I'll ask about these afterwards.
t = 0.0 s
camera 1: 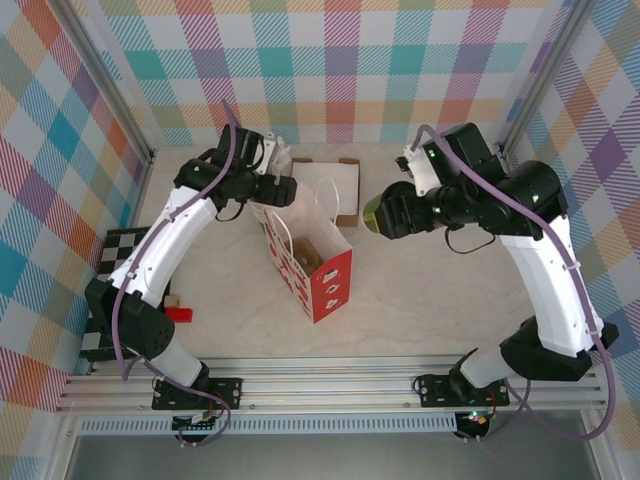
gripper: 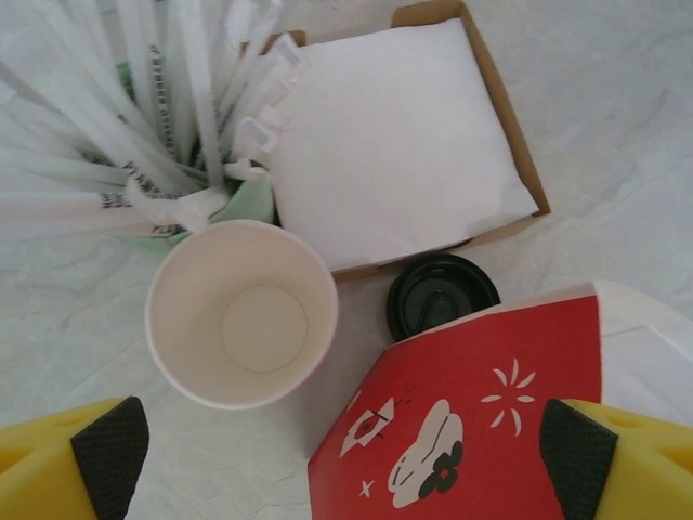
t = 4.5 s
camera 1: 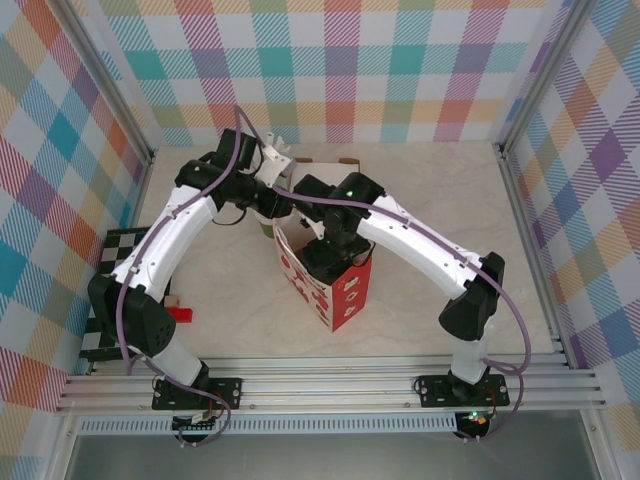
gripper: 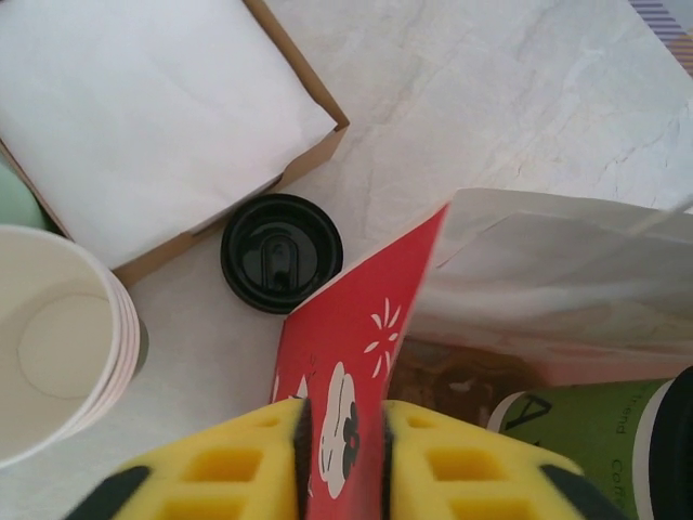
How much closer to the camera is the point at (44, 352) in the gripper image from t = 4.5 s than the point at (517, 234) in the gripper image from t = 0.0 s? 13.8 cm.
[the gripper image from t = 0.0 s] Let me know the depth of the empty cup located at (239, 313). 30.0 cm.
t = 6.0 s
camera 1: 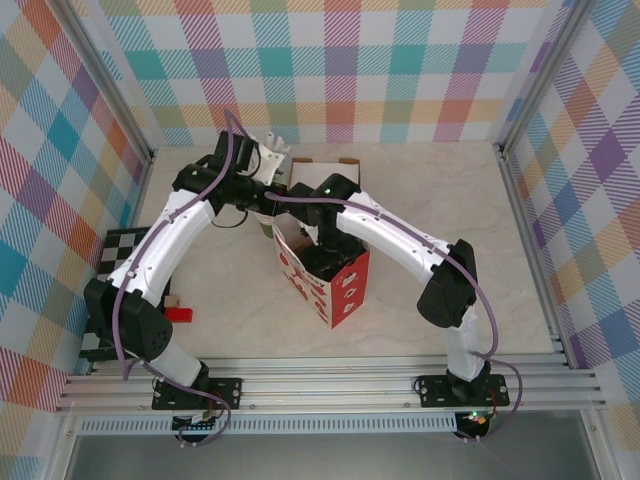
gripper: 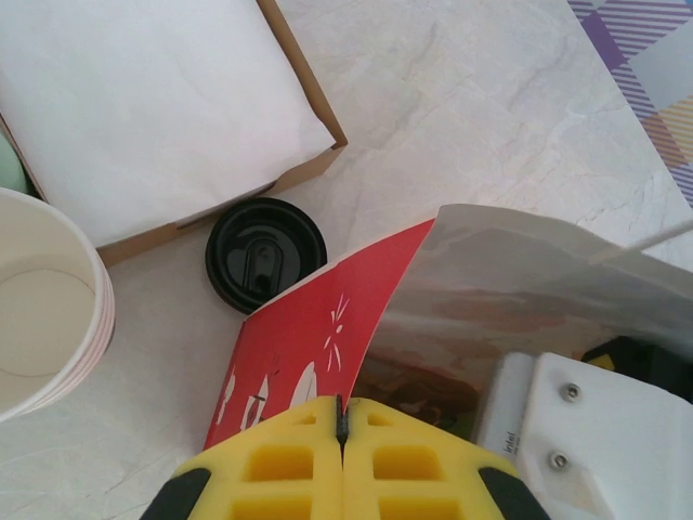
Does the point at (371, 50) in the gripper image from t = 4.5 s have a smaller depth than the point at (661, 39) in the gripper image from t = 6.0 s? Yes.
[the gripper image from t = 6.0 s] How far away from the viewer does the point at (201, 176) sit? 30.2 cm.
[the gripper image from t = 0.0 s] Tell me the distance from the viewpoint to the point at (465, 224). 33.9 cm.
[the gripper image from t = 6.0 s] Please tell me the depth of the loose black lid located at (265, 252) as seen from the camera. 32.6 cm.
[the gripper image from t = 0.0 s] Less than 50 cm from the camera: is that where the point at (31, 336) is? Yes.
